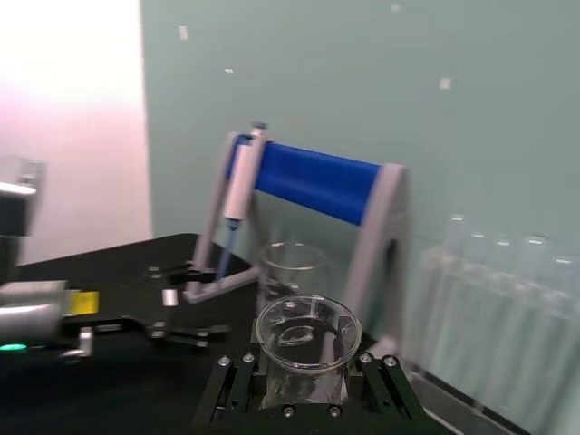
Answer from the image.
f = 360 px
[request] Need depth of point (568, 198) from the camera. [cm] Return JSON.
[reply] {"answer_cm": 32.9}
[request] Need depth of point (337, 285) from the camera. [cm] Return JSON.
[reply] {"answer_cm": 56.5}
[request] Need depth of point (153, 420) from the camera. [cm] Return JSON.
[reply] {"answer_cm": 36.4}
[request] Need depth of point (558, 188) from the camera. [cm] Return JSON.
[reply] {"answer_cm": 33.3}
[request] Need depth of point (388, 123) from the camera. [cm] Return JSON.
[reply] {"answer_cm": 45.3}
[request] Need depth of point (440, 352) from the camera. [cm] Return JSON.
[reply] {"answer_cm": 45.0}
